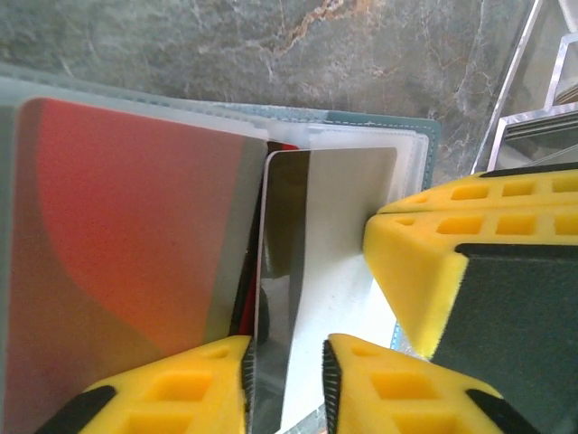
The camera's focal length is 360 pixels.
Query: I want to know how far the red card located at (126, 226) is from the camera. Reply in plain English.
Result: The camera is 0.062 metres from the red card located at (126, 226).
Query: Can you see whether the spot at pixel (386, 153) or the spot at pixel (243, 251) is farther from the camera? Reply in plain English.
Result: The more distant is the spot at pixel (386, 153).
Query: Which has the larger distance to the camera, the silver card located at (343, 226) or the spot at pixel (231, 198)? Reply in plain English.
Result: I think the silver card located at (343, 226).
Query: The spot at pixel (290, 372): more than 0.05 metres from the lens or not? Write 1 for yes and 0 for no.
Result: 1
Query: Quick one: depth of the spot at pixel (417, 86)? Reply in plain English.
Result: Somewhere near 0.117 metres.
Query: The red card located at (126, 226) is how far from the silver card located at (343, 226)? Reply in plain English.
Result: The distance is about 0.063 metres.
Query: How much distance separates the camera from the spot at pixel (290, 263)? Reply in plain English.
Result: Approximately 0.093 metres.
